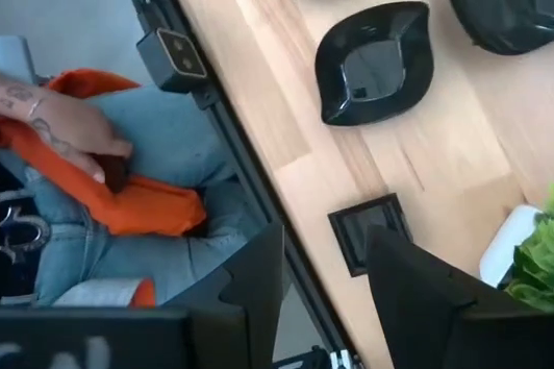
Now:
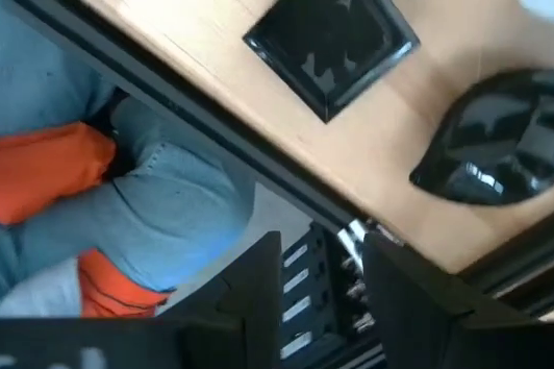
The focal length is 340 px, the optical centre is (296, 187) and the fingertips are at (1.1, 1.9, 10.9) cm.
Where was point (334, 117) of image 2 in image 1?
[358, 276]
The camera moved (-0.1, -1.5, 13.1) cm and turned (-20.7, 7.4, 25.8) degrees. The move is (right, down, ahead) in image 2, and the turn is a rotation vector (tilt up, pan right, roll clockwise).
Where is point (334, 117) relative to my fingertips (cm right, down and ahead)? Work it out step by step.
Match in image 1: (358, 276)
Lens distortion: small
Corrected for the turn = (358, 276) rotated by (20.7, -7.4, -25.8) degrees = (318, 130)
Parallax in x = 318 - 334 = -16 px
Pixels from centre = 318 - 296 = 22 px
Depth = (focal length * move right - pixels from centre * move ahead) / parallax = (340 * (-0.1) - 22 * 13.1) / (-16) = (-34 - 288.2) / (-16) = -322.2 / (-16) = 20.1 cm
Right of the camera = (x - centre x) * depth / focal length = (334 - 296) * 20.1 / 340 = 2.2 cm
Down from the camera = (y - centre y) * depth / focal length = (117 - 187) * 20.1 / 340 = -4.1 cm
Offset = (right, down, depth) - fingertips = (2.2, -4.1, 20.1) - (1.1, 1.9, 10.9) = (1.1, -6.0, 9.2) cm
Is that point where the fingertips would close? no
